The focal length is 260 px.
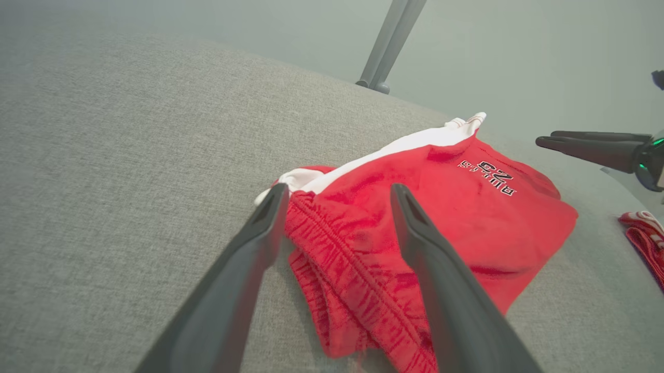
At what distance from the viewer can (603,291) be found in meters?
0.23

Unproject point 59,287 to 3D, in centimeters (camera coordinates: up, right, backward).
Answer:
(-5.2, -13.0, -11.1)

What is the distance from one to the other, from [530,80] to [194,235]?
84.6cm

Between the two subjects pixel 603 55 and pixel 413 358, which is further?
pixel 603 55

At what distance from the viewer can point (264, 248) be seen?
7.7cm

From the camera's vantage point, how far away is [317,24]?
1.827 ft

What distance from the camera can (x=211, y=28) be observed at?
0.56 metres

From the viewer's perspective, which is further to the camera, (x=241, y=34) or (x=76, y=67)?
(x=241, y=34)

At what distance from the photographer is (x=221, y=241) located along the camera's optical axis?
147mm

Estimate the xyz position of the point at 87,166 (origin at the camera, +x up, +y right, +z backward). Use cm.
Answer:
(0.7, -15.3, -15.1)

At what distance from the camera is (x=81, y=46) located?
22.3 centimetres

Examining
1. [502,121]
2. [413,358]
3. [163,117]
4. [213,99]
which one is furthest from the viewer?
[502,121]

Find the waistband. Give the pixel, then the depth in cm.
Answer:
(332, 243), 12.9 cm

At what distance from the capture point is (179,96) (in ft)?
0.70

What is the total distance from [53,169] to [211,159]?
0.296ft

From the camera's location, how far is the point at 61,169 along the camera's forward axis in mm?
144

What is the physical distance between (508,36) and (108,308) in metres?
0.80

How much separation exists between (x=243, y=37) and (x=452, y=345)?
675 mm
